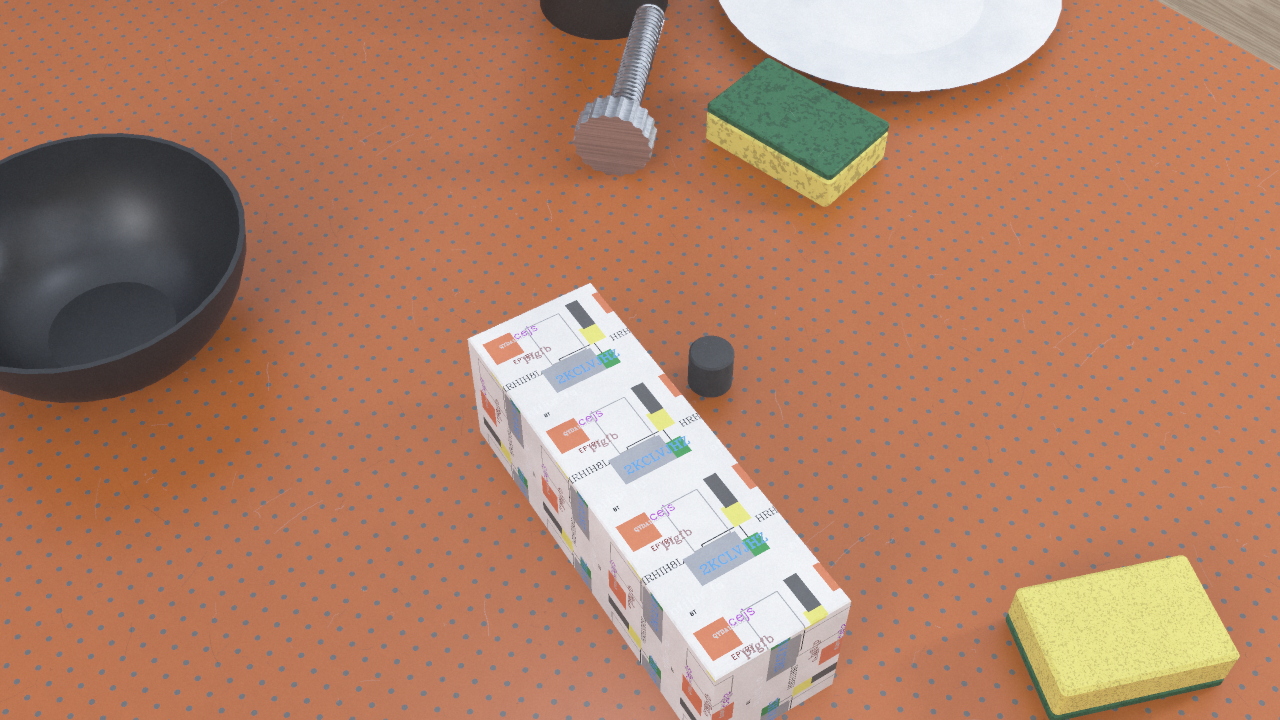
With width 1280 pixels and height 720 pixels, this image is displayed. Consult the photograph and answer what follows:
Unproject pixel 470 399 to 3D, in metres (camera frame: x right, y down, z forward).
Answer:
(-0.090, 0.021, 0.771)

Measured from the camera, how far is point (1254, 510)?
728mm

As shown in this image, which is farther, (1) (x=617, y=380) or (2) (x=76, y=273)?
(2) (x=76, y=273)

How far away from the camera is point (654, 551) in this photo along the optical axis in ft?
2.039

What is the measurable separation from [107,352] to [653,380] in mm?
313

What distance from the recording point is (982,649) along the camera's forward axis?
0.678 metres

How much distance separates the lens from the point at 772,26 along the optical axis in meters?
0.955

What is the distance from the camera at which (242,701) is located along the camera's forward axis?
660mm

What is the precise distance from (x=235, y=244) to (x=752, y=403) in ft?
0.956

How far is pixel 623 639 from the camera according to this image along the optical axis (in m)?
0.681

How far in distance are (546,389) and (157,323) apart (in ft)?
0.838

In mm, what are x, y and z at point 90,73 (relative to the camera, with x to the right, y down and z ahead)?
(-357, -186, 939)

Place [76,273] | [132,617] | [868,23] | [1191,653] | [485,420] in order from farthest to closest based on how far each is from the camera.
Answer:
1. [868,23]
2. [76,273]
3. [485,420]
4. [132,617]
5. [1191,653]

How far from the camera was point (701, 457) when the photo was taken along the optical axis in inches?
25.71

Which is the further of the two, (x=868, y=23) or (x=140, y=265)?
(x=868, y=23)

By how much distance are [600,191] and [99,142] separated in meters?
0.285

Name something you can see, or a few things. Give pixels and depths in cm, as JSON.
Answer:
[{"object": "sponge", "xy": [1120, 637], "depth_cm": 65.1}]

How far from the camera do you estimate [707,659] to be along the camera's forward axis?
0.589 m
